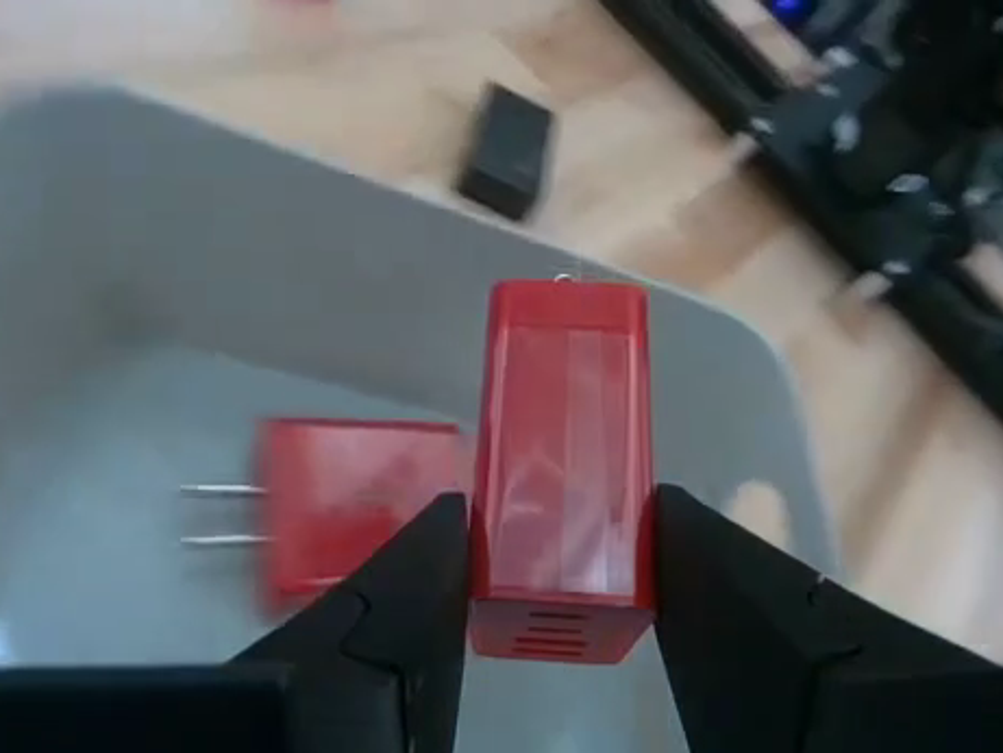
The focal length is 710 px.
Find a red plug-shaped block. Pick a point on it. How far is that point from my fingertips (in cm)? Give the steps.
Where the fingertips would meet: at (564, 521), depth ~ 11.0 cm
Red plug-shaped block: at (564, 464), depth ~ 10.3 cm
Forward = object depth - fingertip depth = 10.3 - 11.0 = -0.7 cm
Right of the fingertips ~ 0.0 cm
Down from the fingertips ~ -0.9 cm
Total distance = sqrt(forward**2 + right**2 + down**2) = sqrt((-0.7)**2 + 0.0**2 + (-0.9)**2) = 1.1 cm
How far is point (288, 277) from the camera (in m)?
0.180
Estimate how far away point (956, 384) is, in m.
0.400
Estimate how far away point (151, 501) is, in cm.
18.1
